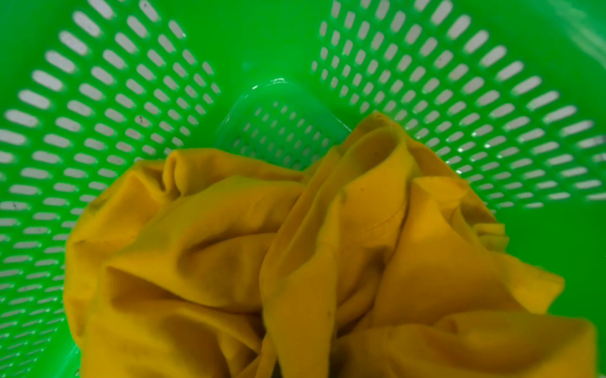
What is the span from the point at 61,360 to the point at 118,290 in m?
0.14

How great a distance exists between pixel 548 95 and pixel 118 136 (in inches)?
7.41

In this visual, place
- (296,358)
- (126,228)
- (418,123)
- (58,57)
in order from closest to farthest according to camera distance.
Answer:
(296,358) → (58,57) → (126,228) → (418,123)

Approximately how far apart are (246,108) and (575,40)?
149mm

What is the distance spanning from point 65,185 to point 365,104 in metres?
0.16

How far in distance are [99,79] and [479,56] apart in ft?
0.51

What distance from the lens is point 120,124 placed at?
4.65 inches

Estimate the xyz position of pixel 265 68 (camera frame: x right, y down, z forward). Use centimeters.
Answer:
(-2.3, -6.9, 15.5)

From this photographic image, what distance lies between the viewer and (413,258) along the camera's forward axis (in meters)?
0.09

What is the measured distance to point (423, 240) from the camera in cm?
8.9

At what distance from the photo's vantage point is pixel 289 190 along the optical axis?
110 mm

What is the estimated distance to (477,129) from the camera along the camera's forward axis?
126 mm

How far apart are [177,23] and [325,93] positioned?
8.3 centimetres

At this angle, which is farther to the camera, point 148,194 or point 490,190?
point 490,190

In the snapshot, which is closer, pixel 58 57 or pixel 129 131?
pixel 58 57

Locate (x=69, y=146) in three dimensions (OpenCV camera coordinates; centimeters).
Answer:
(-9.9, -1.7, 10.5)

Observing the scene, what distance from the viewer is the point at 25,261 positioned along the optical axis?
0.11 meters

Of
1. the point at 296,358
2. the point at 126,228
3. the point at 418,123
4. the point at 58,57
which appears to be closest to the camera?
the point at 296,358

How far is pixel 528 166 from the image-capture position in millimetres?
123

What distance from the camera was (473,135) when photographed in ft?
0.42

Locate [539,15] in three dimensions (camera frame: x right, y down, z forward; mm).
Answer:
(77, -53, 83)

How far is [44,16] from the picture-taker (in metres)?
0.08
